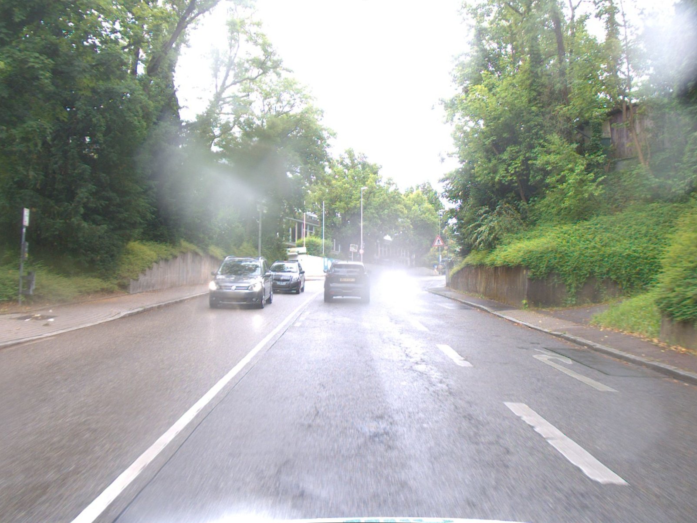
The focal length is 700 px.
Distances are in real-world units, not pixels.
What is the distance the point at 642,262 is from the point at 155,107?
66.0 ft

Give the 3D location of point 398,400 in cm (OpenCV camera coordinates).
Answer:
(55, 145, 774)

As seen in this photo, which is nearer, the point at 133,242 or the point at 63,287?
the point at 63,287

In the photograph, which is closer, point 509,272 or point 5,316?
point 5,316

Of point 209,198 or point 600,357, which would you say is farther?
point 209,198

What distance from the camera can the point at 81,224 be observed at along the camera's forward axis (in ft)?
73.2

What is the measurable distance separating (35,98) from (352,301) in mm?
12874

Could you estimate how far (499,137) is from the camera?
32.3m

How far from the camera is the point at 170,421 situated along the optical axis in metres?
6.62

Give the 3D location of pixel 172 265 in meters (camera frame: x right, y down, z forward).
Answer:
(-8.21, 0.18, 33.00)

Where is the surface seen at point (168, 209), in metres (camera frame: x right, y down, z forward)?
(-8.49, -2.33, 33.36)

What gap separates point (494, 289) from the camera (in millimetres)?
30097

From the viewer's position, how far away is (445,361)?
1106 cm

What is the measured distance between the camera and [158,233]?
32.4 meters

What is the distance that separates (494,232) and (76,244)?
16.7 meters

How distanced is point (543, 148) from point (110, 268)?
55.6 ft

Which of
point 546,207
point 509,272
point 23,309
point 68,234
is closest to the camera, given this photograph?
point 23,309

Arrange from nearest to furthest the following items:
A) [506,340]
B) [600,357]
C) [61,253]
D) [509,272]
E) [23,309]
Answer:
[600,357] < [506,340] < [23,309] < [61,253] < [509,272]

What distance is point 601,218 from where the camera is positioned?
2484cm

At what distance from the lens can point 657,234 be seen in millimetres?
23005

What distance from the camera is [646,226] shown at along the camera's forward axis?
2328 cm

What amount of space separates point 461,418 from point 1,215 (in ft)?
63.2

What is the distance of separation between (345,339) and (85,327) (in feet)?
19.4
